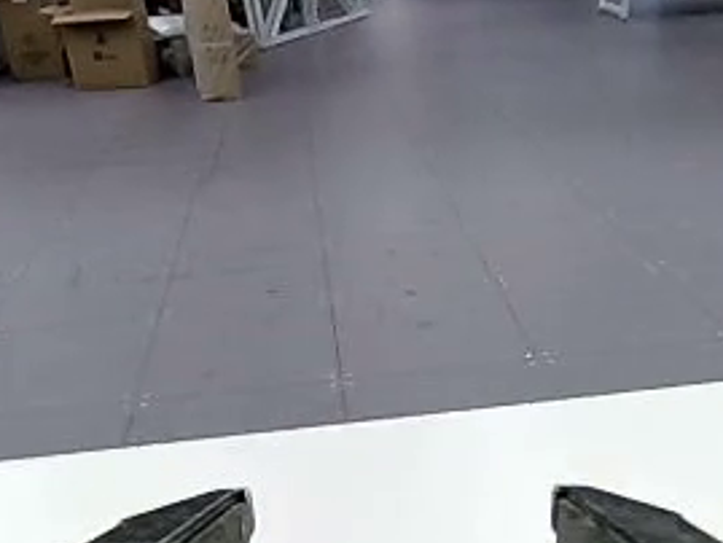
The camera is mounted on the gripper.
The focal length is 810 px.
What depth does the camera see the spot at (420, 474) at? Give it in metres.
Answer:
0.363 metres.
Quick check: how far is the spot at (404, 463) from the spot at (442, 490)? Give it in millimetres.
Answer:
28 millimetres.
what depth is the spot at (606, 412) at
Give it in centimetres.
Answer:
39.5 centimetres.
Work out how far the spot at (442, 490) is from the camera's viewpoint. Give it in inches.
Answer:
13.7 inches.
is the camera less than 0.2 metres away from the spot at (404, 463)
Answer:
No.
